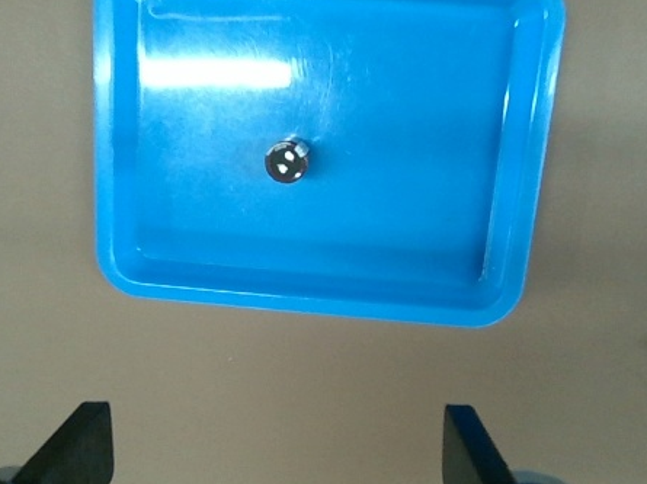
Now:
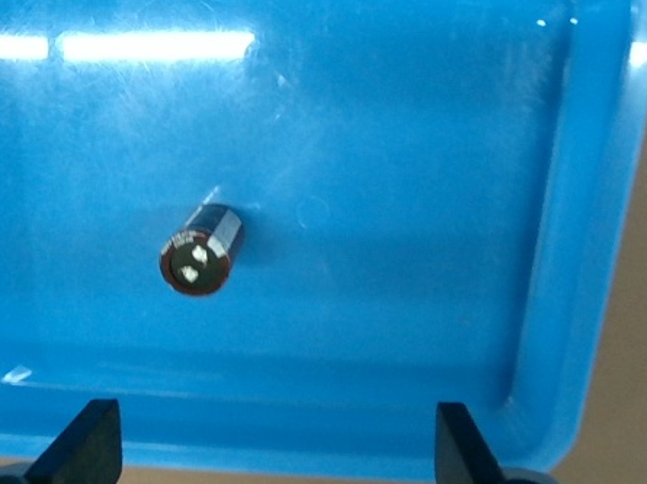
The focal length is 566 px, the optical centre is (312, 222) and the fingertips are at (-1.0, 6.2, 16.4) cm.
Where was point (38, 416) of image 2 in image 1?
[170, 275]
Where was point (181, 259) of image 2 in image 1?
[278, 159]
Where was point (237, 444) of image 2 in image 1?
[300, 292]
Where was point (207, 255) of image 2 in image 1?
[294, 157]
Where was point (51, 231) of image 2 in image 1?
[189, 153]
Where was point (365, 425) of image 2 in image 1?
[387, 286]
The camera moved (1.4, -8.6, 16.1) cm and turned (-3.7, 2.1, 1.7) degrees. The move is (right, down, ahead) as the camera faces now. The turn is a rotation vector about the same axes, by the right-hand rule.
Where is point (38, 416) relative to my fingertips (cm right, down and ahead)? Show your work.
In image 1: (170, 275)
Lens distortion: small
Without the rotation = (170, 275) rotated by (3.7, -2.1, -1.7) degrees = (149, 243)
Disparity in y = 243 - 416 = -173 px
Pixels from centre = 243 - 222 = 21 px
Depth = (focal length * move down - pixels from centre * move ahead) / disparity = (566 * (-8.6) - 21 * 16.1) / (-173) = (-4867.6 - 338.1) / (-173) = -5205.7 / (-173) = 30.1 cm
Right of the camera ~ -14.8 cm
Down from the camera ~ 10.4 cm
From the fingertips = (right, down, depth) - fingertips = (-14.8, 10.4, 30.1) - (-1.0, 6.2, 16.4) = (-13.8, 4.2, 13.7) cm
Is that point where the fingertips would close? no
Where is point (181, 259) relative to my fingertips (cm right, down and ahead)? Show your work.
In image 1: (278, 159)
Lens distortion: small
Without the rotation = (278, 159) rotated by (3.7, -2.1, -1.7) degrees = (254, 123)
Disparity in y = 123 - 259 = -136 px
Pixels from centre = 123 - 222 = -99 px
Depth = (focal length * move down - pixels from centre * move ahead) / disparity = (566 * (-8.6) - (-99) * 16.1) / (-136) = (-4867.6 - (-1593.9)) / (-136) = -3273.7 / (-136) = 24.1 cm
Right of the camera = (x - centre x) * depth / focal length = (181 - 312) * 24.1 / 566 = -5.6 cm
Down from the camera = (y - centre y) * depth / focal length = (259 - 222) * 24.1 / 566 = 1.6 cm
From the fingertips = (right, down, depth) - fingertips = (-5.6, 1.6, 24.1) - (-1.0, 6.2, 16.4) = (-4.6, -4.6, 7.7) cm
Is that point where the fingertips would close? no
